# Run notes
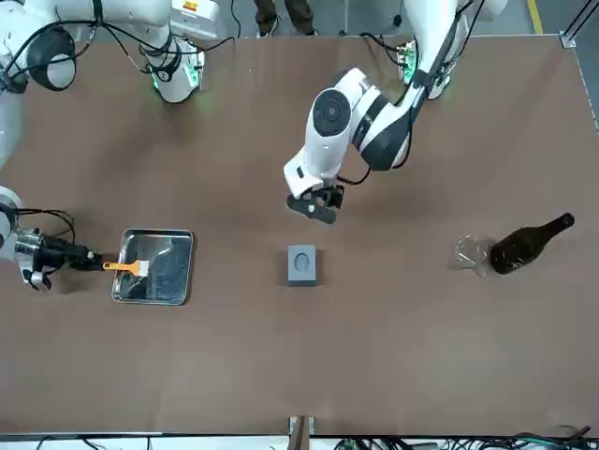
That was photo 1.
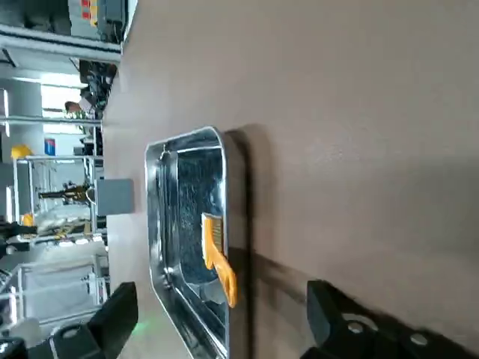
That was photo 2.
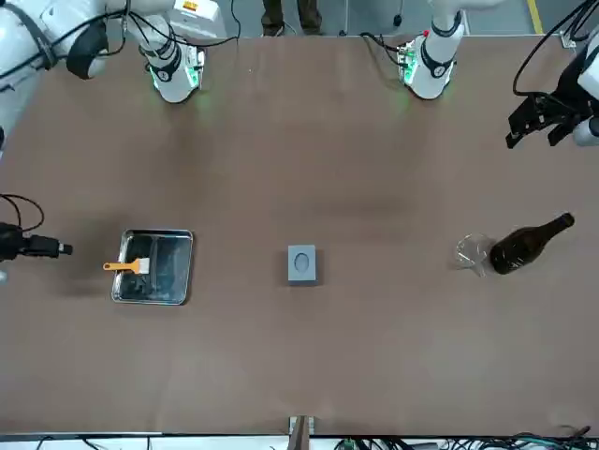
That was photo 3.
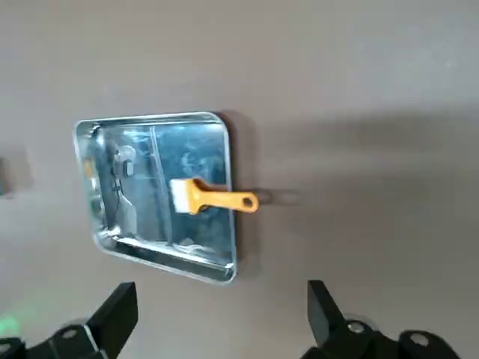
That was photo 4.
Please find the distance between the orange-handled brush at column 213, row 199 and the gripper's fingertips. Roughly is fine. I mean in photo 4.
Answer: 18 centimeters
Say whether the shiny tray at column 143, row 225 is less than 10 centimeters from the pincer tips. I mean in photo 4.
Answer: nope
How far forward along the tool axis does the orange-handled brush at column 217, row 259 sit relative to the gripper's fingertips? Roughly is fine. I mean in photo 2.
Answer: 3 centimeters
